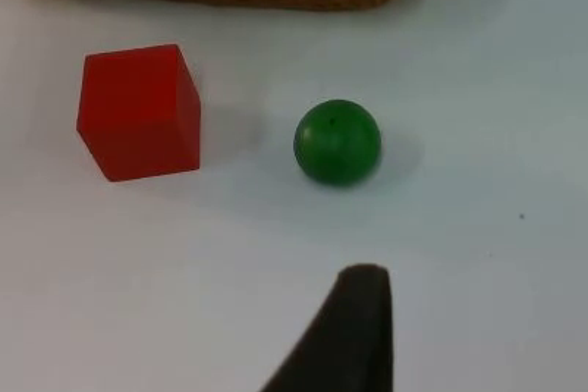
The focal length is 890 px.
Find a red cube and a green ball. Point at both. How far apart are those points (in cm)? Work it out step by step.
Red cube: pixel (140, 103), depth ≈ 43.7 cm
Green ball: pixel (339, 141), depth ≈ 43.7 cm
Offset across the image ≈ 9.9 cm
Depth offset = 43.7 − 43.7 = 0.0 cm
Distance = √(offset across the image² + depth offset²) = √(9.9² + 0.0²) = 9.9 cm
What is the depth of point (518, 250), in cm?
43.1
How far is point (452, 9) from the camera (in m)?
0.537
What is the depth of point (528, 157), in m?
0.465
